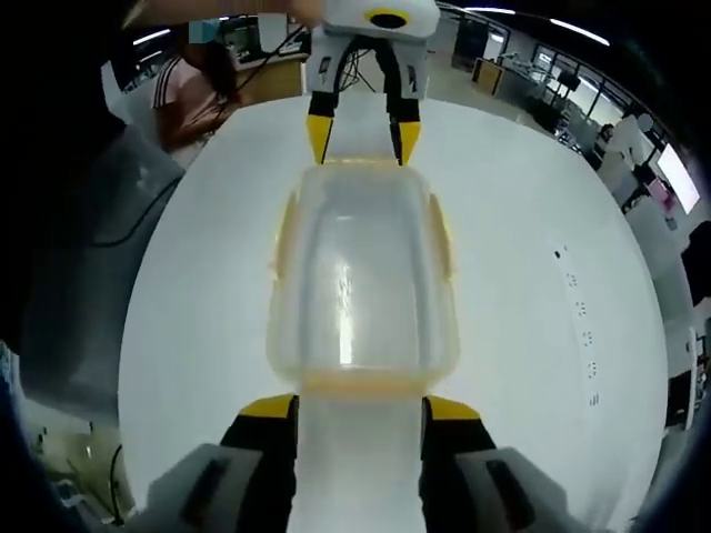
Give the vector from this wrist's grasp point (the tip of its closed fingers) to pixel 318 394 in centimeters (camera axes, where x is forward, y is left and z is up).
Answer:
(4.6, 4.2, -3.4)

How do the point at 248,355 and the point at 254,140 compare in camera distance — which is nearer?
the point at 248,355

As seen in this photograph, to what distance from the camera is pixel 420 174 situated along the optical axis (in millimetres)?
290

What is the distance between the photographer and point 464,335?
196 mm

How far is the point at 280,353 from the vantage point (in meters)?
0.187

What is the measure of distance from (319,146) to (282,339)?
0.172 m

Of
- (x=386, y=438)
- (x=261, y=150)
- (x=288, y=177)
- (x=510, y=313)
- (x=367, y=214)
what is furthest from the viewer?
(x=261, y=150)

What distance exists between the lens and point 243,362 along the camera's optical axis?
0.182 metres

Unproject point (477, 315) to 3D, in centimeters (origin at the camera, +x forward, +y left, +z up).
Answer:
(20.4, -11.7, -3.0)

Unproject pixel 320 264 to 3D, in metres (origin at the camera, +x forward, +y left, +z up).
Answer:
(0.225, 0.035, 0.019)

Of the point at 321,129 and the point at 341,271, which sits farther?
the point at 341,271

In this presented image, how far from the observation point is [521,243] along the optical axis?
24.5cm

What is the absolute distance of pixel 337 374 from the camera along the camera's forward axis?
181 millimetres

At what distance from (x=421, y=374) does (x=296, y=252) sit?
166mm

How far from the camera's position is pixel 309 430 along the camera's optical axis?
0.160 metres

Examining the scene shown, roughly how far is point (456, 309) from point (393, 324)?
0.063 metres

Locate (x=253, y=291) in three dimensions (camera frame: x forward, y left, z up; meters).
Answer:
(0.211, 0.099, -0.007)

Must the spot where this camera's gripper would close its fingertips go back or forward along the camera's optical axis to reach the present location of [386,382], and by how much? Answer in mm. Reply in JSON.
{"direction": "forward", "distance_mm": 51}

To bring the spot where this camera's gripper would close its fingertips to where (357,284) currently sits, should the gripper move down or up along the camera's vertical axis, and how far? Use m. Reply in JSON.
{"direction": "up", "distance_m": 0.055}

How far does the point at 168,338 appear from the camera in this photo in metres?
0.185

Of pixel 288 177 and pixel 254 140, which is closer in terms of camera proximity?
pixel 288 177

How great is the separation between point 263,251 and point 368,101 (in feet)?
1.456

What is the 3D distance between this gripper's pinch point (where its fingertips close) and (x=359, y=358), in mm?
61

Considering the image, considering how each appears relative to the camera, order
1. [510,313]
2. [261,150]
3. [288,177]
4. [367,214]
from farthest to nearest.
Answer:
[261,150], [288,177], [367,214], [510,313]

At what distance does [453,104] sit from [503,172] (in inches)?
12.52

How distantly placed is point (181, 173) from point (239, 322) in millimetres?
346

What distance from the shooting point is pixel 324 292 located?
21.2 centimetres
